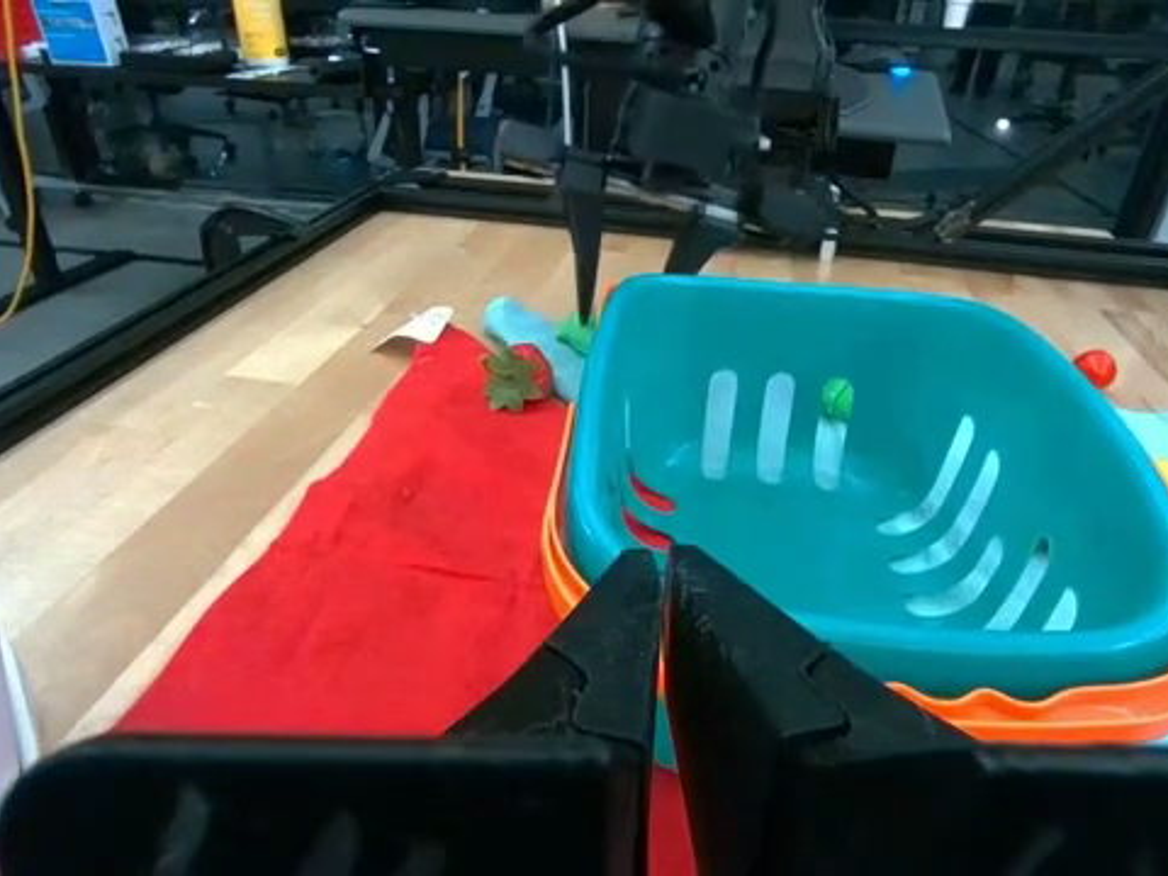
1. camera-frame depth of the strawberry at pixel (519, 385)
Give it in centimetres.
Close to 41.6 cm.
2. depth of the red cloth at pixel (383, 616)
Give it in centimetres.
The camera is 28.4 cm from the red cloth at pixel (383, 616).
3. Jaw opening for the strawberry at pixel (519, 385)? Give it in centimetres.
Best guess: 3.4 cm.
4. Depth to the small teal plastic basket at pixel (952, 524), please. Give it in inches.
Maybe 12.6 in.
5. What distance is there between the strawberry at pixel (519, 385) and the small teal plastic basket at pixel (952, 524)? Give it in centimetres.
Looks like 21.8 cm.
